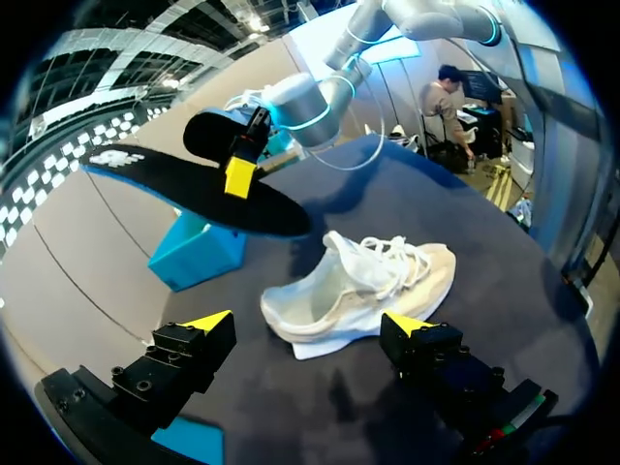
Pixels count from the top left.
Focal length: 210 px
Between the spot at (349, 167) and the spot at (154, 163), the one lying at greater depth is the spot at (349, 167).
The photo places the spot at (233, 400) at a depth of 24.9 centimetres.
The estimated depth of the spot at (142, 144) from the camera is 161.4 centimetres.
In this image, the depth of the spot at (358, 124) is roughly 192.7 centimetres.
